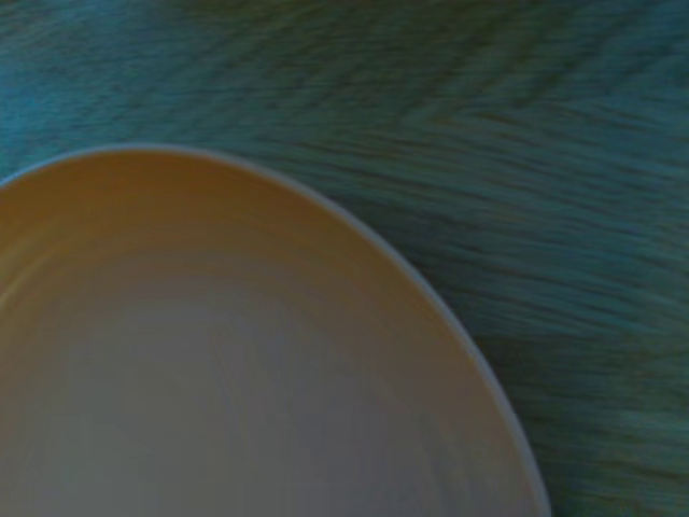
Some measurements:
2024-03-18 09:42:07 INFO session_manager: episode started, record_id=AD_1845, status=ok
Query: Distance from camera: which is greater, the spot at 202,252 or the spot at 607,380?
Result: spot at 202,252
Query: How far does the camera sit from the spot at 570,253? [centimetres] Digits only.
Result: 14.5
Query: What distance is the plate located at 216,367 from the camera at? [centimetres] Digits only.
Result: 17.0
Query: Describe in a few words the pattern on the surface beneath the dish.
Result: Streaky wood grain
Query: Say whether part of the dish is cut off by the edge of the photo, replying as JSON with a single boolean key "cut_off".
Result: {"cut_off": true}
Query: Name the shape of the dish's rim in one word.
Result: Round
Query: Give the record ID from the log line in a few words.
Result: AD_1845
